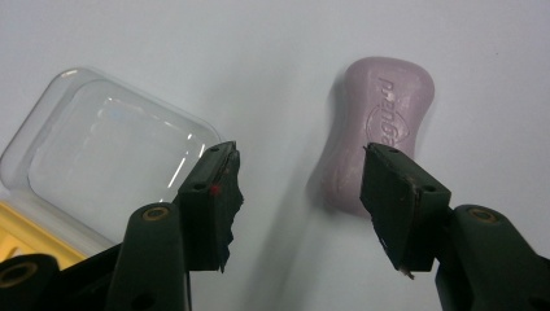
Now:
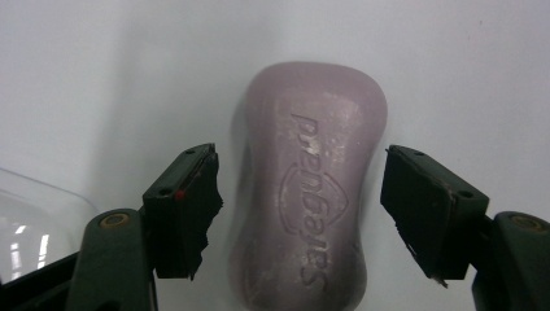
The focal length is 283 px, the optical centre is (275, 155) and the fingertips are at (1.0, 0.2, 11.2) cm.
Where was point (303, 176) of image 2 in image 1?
[383, 112]
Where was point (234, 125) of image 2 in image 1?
[330, 95]
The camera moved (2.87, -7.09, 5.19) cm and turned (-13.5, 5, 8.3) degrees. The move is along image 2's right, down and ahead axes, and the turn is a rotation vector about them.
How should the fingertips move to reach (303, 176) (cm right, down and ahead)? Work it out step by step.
Match in image 1: (383, 112)
Lens distortion: small
With the camera's turn undone = (383, 112) rotated by (13.5, -5, -8.3) degrees = (350, 28)
Disparity in y = 28 - 176 = -148 px
Pixels from centre = 28 - 155 = -127 px
Depth = (focal length * move down - pixels from centre * move ahead) / disparity = (283 * (-7.09) - (-127) * 5.19) / (-148) = (-2006.47 - (-659.13)) / (-148) = -1347.34 / (-148) = 9.1 cm
Right of the camera = (x - centre x) * depth / focal length = (303 - 275) * 9.1 / 283 = 0.9 cm
Down from the camera = (y - centre y) * depth / focal length = (176 - 155) * 9.1 / 283 = 0.7 cm
From the fingertips = (right, down, depth) - fingertips = (0.9, 0.7, 9.1) - (1.0, 0.2, 11.2) = (-0.1, 0.5, -2.1) cm
Would closing now pinch that exact spot? yes
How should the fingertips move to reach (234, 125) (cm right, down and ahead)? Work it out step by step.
Match in image 1: (330, 95)
Lens distortion: small
With the camera's turn undone = (330, 95) rotated by (13.5, -5, -8.3) degrees = (293, 15)
Disparity in y = 15 - 125 = -110 px
Pixels from centre = 15 - 155 = -140 px
Depth = (focal length * move down - pixels from centre * move ahead) / disparity = (283 * (-7.09) - (-140) * 5.19) / (-110) = (-2006.47 - (-726.6)) / (-110) = -1279.87 / (-110) = 11.6 cm
Right of the camera = (x - centre x) * depth / focal length = (234 - 275) * 11.6 / 283 = -1.7 cm
Down from the camera = (y - centre y) * depth / focal length = (125 - 155) * 11.6 / 283 = -1.2 cm
From the fingertips = (right, down, depth) - fingertips = (-1.7, -1.2, 11.6) - (1.0, 0.2, 11.2) = (-2.7, -1.4, 0.4) cm
Would closing now pinch that exact spot? maybe
